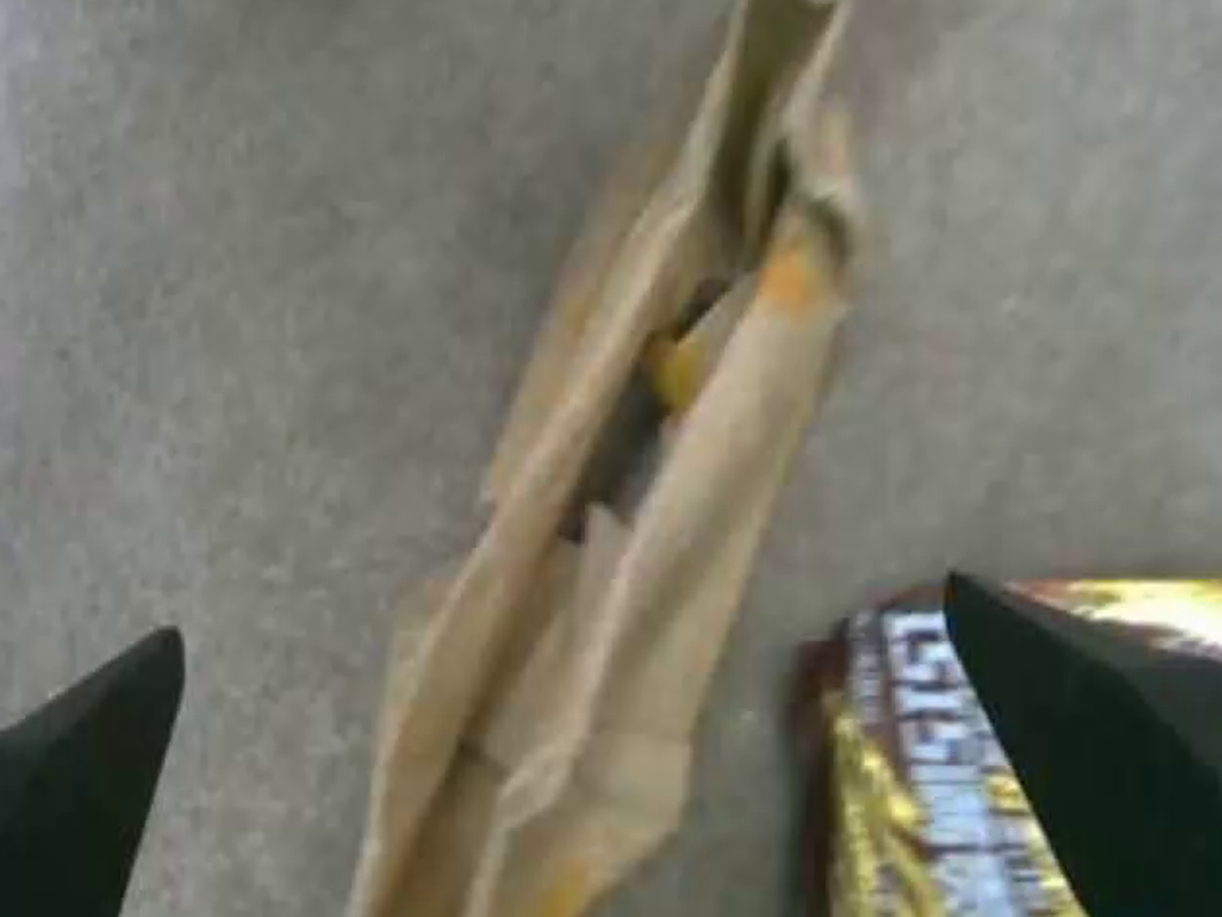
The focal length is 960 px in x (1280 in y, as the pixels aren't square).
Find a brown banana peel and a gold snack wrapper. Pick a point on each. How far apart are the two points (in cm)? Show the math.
Brown banana peel: pixel (616, 552), depth ≈ 23.3 cm
Gold snack wrapper: pixel (949, 848), depth ≈ 21.2 cm
Offset across the image ≈ 8.6 cm
Depth offset = 23.3 - 21.2 = 2.1 cm
Total distance = √(offset across the image² + depth offset²) = √(8.6² + 2.1²) = 8.9 cm
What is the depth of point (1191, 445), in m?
0.239
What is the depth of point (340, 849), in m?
0.240
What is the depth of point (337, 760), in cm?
24.5
